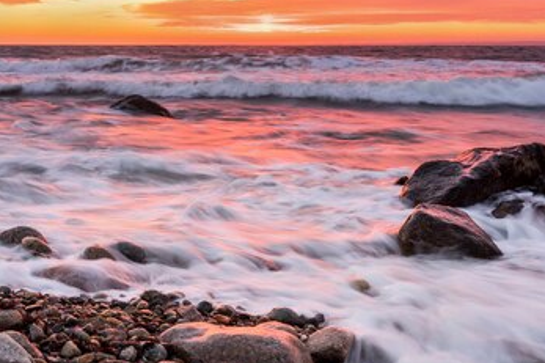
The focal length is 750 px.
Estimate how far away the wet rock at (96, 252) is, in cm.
526.2
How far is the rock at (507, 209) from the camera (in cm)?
723.8
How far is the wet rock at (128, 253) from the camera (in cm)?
547.3
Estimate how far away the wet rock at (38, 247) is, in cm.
533.6
